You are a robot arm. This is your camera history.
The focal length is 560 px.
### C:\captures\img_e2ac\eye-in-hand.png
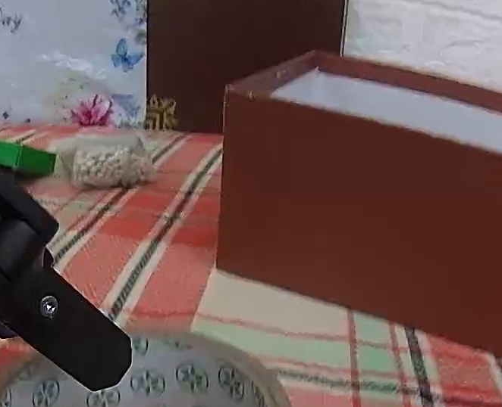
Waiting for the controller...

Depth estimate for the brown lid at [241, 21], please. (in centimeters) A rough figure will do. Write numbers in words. Fifty-six centimetres
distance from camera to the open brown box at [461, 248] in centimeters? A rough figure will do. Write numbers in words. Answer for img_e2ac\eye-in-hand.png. Twenty-eight centimetres
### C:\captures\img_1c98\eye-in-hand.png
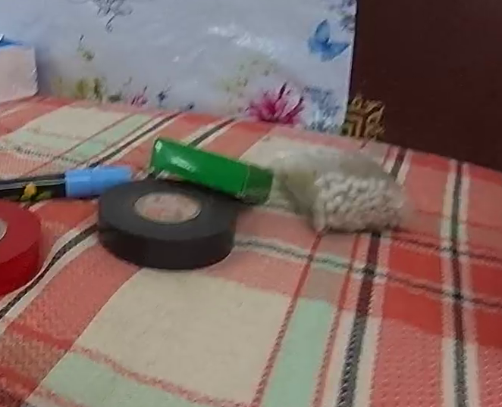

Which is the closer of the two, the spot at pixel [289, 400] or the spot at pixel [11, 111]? The spot at pixel [289, 400]
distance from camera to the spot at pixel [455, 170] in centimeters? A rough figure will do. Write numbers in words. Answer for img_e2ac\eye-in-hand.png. Twenty-seven centimetres
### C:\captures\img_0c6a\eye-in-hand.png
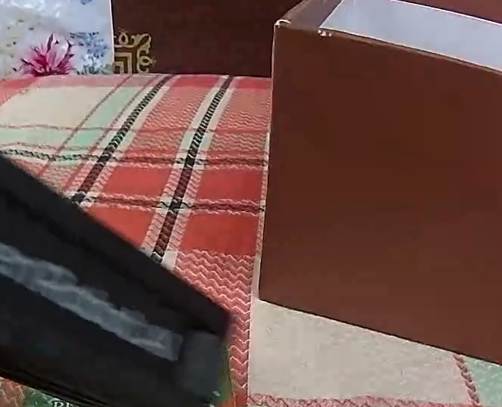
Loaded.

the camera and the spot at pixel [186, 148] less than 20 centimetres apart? Nope
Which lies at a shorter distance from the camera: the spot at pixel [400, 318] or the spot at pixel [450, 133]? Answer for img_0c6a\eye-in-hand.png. The spot at pixel [450, 133]
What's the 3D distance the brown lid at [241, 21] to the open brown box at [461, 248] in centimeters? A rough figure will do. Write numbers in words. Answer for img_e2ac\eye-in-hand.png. Thirty-seven centimetres
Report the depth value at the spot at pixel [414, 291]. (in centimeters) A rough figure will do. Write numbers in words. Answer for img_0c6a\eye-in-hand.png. Eighteen centimetres
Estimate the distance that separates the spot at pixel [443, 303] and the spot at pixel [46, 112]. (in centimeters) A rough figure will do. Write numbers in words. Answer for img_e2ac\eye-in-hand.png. Forty-eight centimetres
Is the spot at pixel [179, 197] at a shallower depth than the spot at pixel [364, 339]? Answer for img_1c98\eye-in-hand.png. Nope
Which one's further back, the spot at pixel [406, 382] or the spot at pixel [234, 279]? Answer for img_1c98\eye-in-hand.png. The spot at pixel [234, 279]
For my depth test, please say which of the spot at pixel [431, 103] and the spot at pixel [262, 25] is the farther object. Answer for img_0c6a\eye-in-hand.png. The spot at pixel [262, 25]
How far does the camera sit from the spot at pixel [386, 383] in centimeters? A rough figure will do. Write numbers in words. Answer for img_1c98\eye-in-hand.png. Twenty-three centimetres
